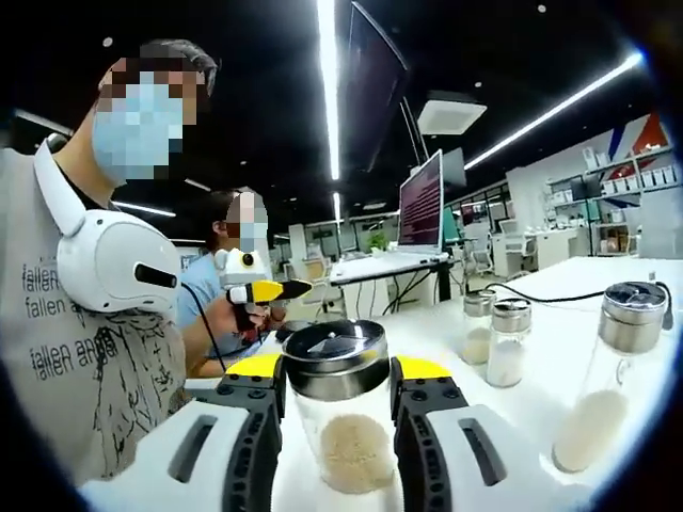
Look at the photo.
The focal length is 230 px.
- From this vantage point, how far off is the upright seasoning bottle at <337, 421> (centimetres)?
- Roughly 8.2 cm
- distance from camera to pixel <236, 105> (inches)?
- Roughly 80.2 in
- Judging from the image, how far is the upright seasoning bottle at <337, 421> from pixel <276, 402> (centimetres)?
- Roughly 3.3 cm
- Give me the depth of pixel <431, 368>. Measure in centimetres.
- Roughly 8.2 cm
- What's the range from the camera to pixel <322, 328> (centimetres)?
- Roughly 11.5 cm
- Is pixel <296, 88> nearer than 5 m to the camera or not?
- Yep
